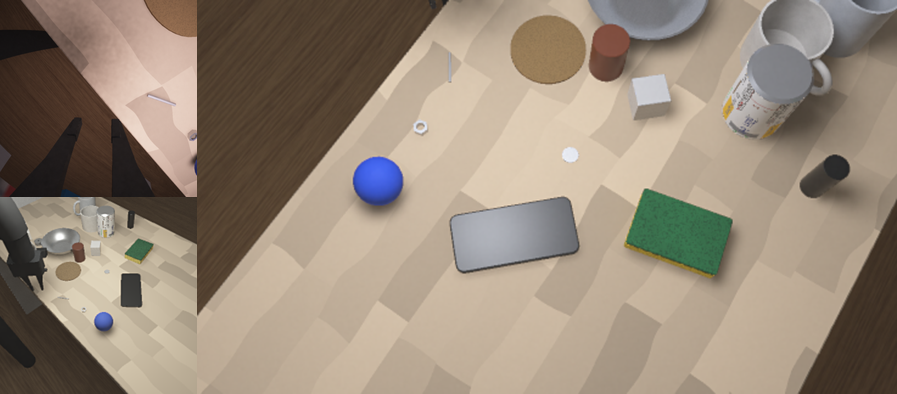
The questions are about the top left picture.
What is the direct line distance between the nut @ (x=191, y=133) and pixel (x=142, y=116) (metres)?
0.089
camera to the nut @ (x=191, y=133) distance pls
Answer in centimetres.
15.0
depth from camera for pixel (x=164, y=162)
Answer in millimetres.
190
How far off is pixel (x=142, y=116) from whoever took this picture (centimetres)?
15.4
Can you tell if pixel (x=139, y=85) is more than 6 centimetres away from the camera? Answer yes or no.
yes
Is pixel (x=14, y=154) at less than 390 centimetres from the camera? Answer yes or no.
yes
